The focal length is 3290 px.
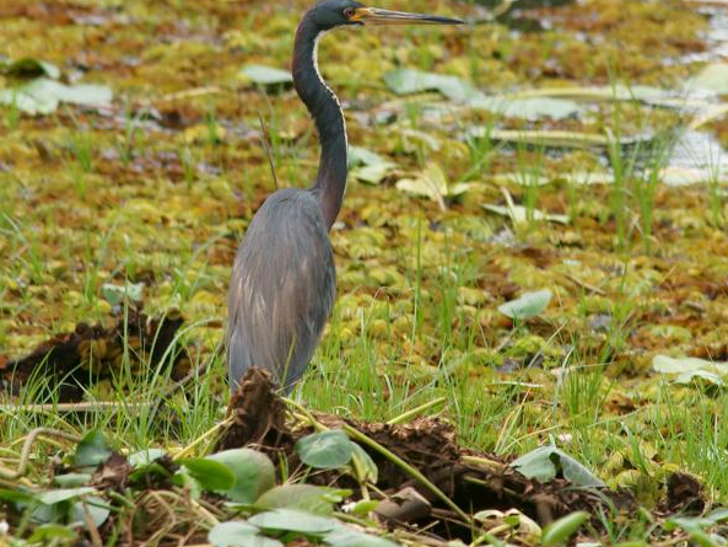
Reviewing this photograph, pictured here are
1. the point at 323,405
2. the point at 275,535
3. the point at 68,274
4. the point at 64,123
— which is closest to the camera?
the point at 275,535

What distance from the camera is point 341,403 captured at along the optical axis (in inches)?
395

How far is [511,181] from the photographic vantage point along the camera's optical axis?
14.8 metres

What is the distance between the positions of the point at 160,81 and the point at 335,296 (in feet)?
17.8

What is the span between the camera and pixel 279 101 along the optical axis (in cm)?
1613

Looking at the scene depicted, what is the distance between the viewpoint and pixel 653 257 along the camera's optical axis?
13694mm

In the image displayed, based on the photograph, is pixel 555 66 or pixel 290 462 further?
pixel 555 66

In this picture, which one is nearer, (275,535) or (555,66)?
(275,535)

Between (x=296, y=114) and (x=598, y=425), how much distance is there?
581 cm

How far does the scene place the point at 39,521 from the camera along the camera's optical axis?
7.03m

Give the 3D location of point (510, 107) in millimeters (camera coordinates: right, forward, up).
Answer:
(728, 16377, 826)

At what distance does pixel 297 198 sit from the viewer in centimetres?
1105

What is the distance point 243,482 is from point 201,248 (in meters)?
4.92

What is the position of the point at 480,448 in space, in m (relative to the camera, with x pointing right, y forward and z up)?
(0.34, 9.48, -0.50)

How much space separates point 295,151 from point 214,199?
43 cm

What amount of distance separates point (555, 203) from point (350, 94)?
2.43m

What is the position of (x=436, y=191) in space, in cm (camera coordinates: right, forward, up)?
(32, 1442, 36)

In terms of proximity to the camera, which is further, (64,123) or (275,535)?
(64,123)

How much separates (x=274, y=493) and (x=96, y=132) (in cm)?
851

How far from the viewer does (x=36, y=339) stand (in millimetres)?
11857

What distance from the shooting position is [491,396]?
10.5 meters

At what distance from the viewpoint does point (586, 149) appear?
621 inches

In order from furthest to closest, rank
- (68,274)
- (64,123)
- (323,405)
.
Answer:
(64,123), (68,274), (323,405)
